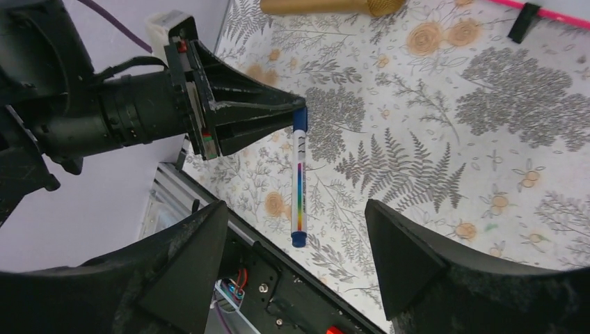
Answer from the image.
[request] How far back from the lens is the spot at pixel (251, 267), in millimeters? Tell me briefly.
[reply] The spot at pixel (251, 267) is at a depth of 485mm.
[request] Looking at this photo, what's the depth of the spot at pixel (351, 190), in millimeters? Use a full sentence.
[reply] Along the camera's viewing axis, the spot at pixel (351, 190) is 395mm out.
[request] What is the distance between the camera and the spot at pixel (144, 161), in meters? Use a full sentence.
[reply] Relative to the camera, the spot at pixel (144, 161) sits at a depth of 0.661m.
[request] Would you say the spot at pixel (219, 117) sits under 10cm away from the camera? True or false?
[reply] false
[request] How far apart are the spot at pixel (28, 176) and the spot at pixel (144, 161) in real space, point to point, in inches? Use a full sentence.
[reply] The direct distance between the spot at pixel (28, 176) and the spot at pixel (144, 161) works out to 19.0in.
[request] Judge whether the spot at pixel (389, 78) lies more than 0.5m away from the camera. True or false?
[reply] false
